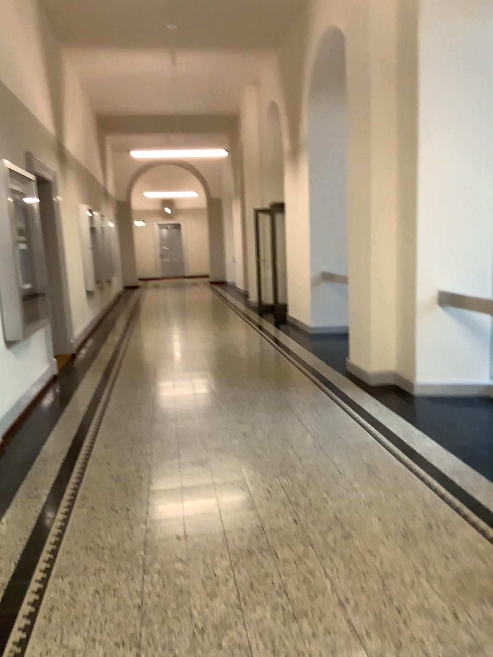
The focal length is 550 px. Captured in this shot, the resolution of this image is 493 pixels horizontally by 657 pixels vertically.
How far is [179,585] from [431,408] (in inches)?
117

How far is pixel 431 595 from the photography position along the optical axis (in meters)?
2.25

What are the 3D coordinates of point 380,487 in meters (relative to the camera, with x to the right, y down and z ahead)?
(0.78, 0.95, 3.22)

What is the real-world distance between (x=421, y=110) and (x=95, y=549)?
166 inches

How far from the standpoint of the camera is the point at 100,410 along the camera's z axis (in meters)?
4.97

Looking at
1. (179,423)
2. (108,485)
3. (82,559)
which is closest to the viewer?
(82,559)

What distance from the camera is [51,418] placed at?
4.80 metres

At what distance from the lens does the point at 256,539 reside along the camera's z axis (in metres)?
2.72

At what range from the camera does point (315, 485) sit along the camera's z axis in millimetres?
3303

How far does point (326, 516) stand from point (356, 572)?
1.67ft

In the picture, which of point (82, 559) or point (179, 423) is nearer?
point (82, 559)

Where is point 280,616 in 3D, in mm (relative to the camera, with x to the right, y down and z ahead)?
(128, 1144, 2166)

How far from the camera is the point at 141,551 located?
2.65m

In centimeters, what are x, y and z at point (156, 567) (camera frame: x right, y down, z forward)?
(-42, 111, 252)

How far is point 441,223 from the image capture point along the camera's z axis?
4.73m

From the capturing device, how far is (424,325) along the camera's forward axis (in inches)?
192

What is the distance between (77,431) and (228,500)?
6.03ft

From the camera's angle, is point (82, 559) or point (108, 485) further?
point (108, 485)

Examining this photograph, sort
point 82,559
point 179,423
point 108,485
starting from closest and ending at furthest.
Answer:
point 82,559, point 108,485, point 179,423

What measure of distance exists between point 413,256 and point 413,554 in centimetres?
290

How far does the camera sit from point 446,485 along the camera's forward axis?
10.5 feet

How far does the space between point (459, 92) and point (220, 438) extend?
3.43 metres
